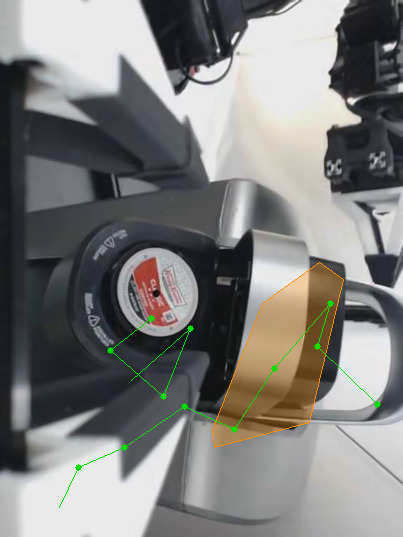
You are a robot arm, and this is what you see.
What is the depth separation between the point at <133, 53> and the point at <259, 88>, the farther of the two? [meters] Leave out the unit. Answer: 0.938
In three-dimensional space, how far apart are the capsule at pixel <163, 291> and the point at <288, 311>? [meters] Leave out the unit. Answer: 0.071
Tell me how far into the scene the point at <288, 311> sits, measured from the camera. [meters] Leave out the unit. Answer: 0.277
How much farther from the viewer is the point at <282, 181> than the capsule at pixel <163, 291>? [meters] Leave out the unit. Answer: 0.654
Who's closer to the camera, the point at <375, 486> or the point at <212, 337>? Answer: point at <212, 337>
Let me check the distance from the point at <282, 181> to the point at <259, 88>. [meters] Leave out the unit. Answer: 0.199
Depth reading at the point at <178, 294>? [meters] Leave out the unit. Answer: 0.306
